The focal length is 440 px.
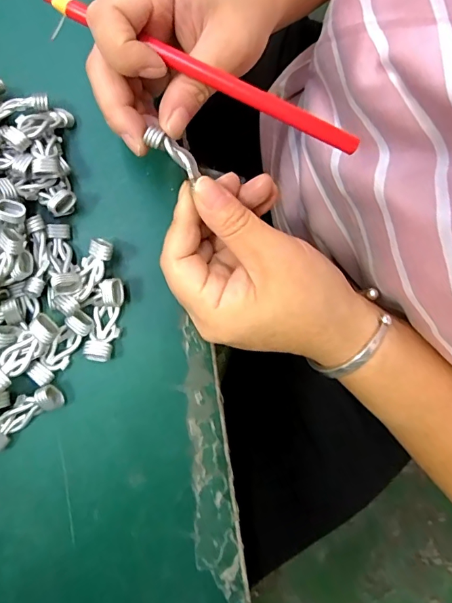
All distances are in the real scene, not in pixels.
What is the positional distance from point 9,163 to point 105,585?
9.26 inches

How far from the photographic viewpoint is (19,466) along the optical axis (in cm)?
25.4

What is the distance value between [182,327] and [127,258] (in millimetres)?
53

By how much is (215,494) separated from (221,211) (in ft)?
0.52

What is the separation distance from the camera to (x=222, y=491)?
0.881 feet

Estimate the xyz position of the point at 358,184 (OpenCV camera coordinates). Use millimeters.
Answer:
(75, -72, 252)

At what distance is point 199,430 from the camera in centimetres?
26.7

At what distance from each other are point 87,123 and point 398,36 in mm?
183

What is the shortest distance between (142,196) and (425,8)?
17.8cm

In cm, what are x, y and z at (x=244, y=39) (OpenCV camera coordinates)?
(0.9, -13.3, 19.9)

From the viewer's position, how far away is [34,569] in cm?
25.8

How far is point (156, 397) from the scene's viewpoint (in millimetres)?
264

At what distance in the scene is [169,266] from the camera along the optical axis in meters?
0.21

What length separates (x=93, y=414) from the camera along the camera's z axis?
0.26 meters

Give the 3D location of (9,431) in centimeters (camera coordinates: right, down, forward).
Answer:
(-12.0, 6.5, 24.8)

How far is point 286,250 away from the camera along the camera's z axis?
209 mm

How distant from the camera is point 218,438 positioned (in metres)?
0.27
